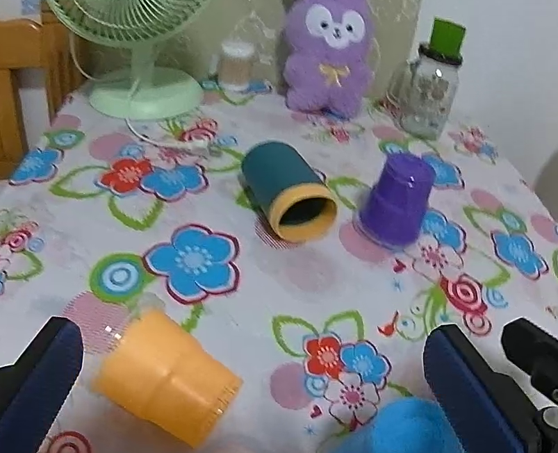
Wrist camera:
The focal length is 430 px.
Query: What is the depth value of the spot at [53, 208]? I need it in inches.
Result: 15.1
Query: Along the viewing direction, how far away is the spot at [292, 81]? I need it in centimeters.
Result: 62.2
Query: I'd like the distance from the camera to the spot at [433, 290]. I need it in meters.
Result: 0.385
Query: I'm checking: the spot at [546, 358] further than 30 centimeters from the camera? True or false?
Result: false
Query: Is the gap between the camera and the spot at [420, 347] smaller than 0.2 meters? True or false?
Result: false
